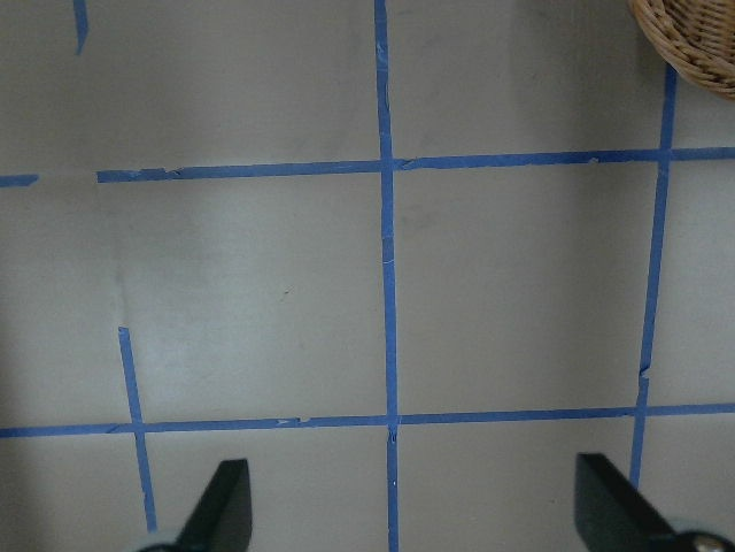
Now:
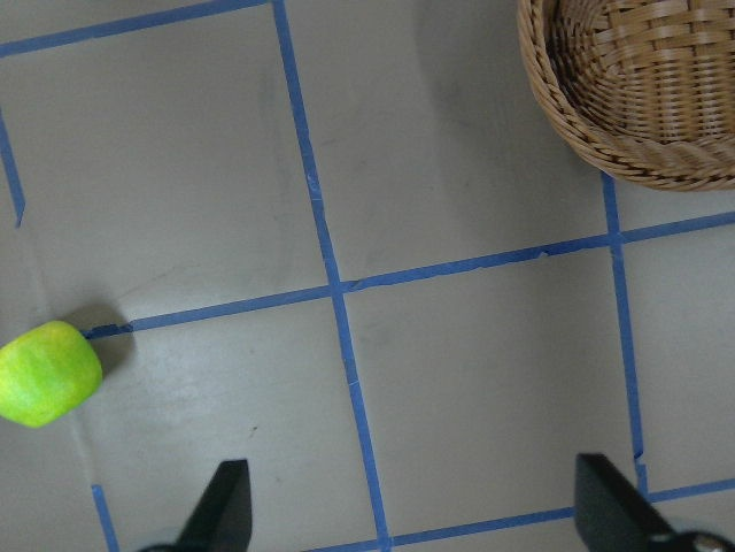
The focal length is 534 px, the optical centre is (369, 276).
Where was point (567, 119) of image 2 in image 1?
[653, 12]
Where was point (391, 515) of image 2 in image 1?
[403, 395]
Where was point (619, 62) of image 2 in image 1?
out of view
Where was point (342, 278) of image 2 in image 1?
[395, 155]
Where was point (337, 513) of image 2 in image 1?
[352, 385]
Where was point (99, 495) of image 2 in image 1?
[125, 337]
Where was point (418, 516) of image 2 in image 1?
[429, 399]
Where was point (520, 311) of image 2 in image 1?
[561, 213]
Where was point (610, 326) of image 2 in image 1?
[643, 241]
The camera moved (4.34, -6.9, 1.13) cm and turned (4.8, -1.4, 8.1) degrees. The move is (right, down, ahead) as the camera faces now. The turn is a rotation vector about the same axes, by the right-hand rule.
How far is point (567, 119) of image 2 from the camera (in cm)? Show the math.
Match in image 1: (653, 12)
Lens distortion: small
Corrected for the turn = (653, 12) rotated by (-4.8, 1.4, -8.1) degrees = (622, 26)
Parallax in y = 26 - 119 = -93 px
Pixels from centre = 26 - 276 = -250 px
Depth = (focal length * move down - pixels from centre * move ahead) / parallax = (534 * (-6.9) - (-250) * 1.13) / (-93) = (-3684.6 - (-282.5)) / (-93) = -3402.1 / (-93) = 36.6 cm
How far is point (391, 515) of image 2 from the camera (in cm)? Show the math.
Match in image 1: (403, 395)
Lens distortion: small
Corrected for the turn = (403, 395) rotated by (-4.8, 1.4, -8.1) degrees = (437, 436)
Parallax in y = 436 - 515 = -79 px
Pixels from centre = 436 - 276 = 160 px
Depth = (focal length * move down - pixels from centre * move ahead) / parallax = (534 * (-6.9) - 160 * 1.13) / (-79) = (-3684.6 - 180.8) / (-79) = -3865.4 / (-79) = 48.9 cm
